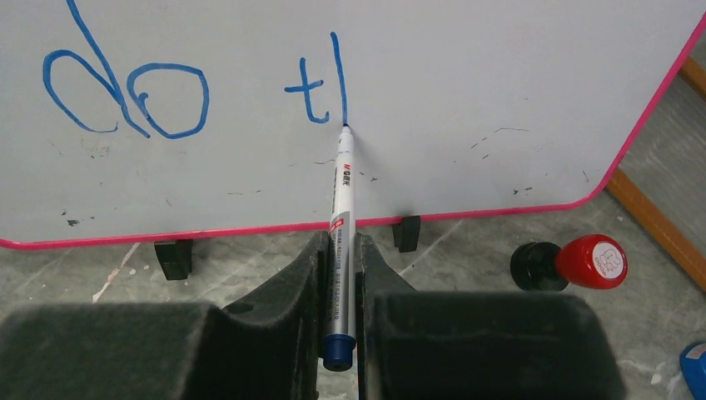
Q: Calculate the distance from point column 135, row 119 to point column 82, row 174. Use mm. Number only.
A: 48
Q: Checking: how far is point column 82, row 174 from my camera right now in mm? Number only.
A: 194
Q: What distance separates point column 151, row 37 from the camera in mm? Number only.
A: 160
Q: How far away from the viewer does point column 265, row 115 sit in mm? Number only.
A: 192
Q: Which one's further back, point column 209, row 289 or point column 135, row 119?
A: point column 209, row 289
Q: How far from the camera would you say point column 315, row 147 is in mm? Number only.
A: 210
